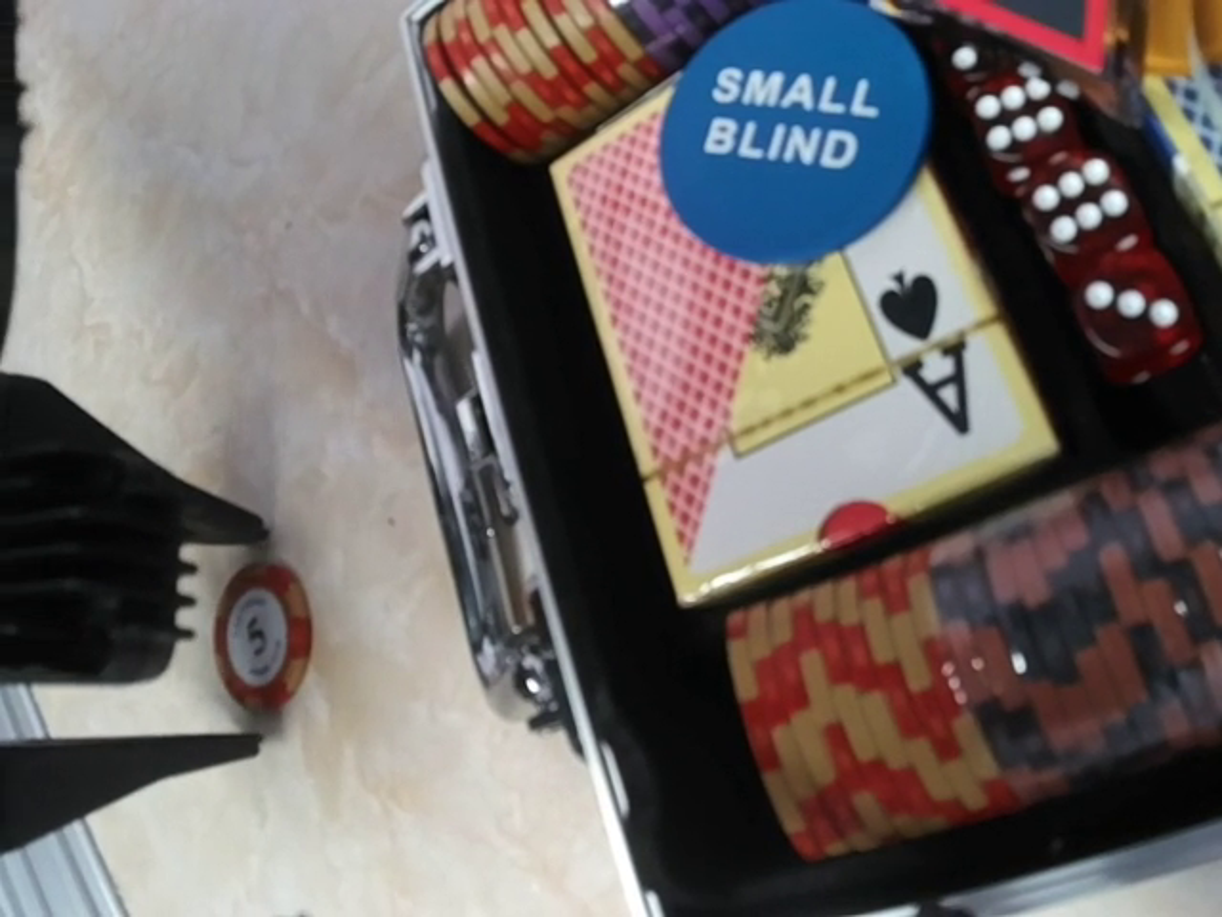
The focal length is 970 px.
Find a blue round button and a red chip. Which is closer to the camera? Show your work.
Blue round button: at (799, 115), depth ≈ 15.4 cm
Red chip: at (260, 631), depth ≈ 25.1 cm
Comparison: 15.4 < 25.1
Closer: blue round button
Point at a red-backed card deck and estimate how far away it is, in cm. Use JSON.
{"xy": [808, 405], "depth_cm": 15.0}
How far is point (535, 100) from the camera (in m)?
0.181
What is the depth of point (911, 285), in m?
0.144
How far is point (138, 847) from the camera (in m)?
0.277
